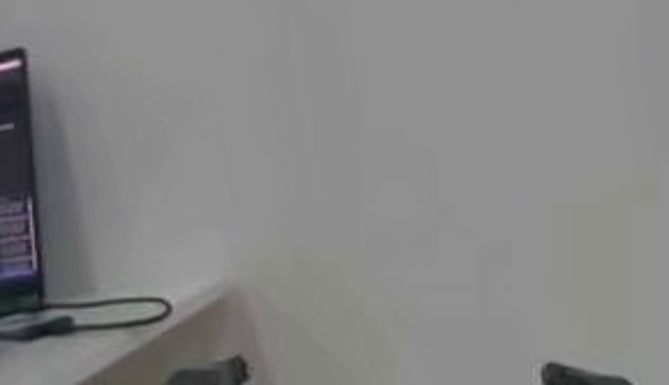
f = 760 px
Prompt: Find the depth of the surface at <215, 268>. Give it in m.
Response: roughly 0.76 metres

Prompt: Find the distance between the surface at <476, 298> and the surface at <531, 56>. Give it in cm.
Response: roughly 22 centimetres

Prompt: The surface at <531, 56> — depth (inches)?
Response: roughly 26 inches

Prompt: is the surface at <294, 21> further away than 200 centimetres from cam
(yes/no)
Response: no

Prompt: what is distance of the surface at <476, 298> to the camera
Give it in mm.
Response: roughly 688 millimetres

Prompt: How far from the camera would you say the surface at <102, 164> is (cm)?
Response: roughly 78 centimetres

